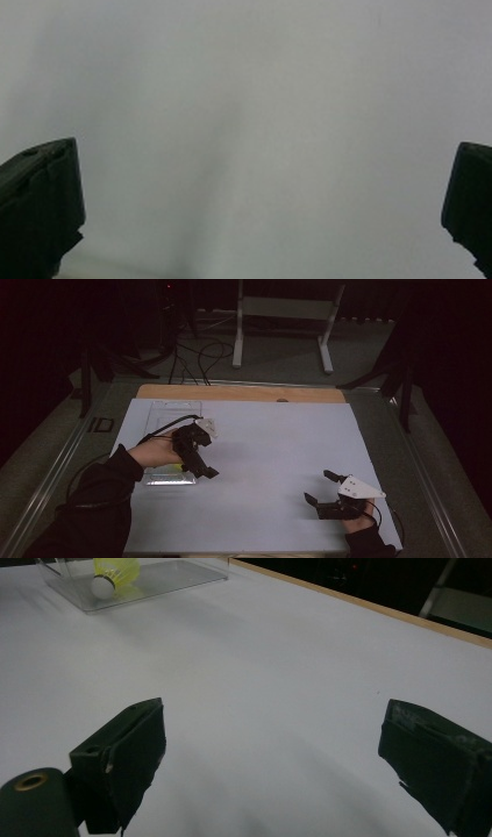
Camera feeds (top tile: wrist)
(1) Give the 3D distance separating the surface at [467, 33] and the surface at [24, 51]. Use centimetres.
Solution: Roughly 30.5 centimeters.
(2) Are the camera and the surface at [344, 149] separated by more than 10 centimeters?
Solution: yes
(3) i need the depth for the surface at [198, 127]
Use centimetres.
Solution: 22.9 centimeters from the camera.
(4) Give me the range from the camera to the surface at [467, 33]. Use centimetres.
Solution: The surface at [467, 33] sits about 27.4 centimeters away.
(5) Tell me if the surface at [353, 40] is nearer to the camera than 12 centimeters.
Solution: no
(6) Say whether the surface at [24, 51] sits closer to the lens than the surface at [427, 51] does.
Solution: yes
